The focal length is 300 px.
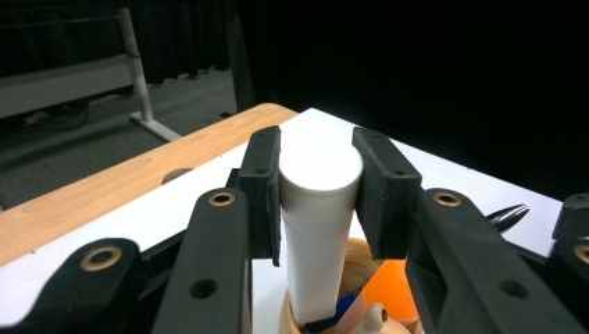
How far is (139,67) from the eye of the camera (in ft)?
4.970

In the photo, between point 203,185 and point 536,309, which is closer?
point 536,309

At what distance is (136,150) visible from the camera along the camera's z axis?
152.3 centimetres

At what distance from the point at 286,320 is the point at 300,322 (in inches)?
1.22

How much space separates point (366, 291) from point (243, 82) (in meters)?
1.393

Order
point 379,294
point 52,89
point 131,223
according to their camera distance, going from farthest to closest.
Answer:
point 52,89 > point 131,223 > point 379,294

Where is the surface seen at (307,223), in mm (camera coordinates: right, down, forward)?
(4, 16, 88)

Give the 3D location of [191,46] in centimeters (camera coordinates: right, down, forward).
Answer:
(-76.9, -89.4, 222.8)

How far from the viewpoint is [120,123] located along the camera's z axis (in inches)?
68.31

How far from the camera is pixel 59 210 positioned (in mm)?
308

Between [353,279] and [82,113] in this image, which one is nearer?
[353,279]

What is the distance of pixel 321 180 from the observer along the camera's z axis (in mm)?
87

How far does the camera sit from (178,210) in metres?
0.296

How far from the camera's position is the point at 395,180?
70mm

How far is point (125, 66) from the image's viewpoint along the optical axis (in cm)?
152.1

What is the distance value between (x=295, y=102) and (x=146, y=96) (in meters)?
0.924

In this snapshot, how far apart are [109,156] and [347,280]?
1.598 m

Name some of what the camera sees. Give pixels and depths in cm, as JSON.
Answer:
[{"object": "upright white tube", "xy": [317, 209], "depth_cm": 8.6}]
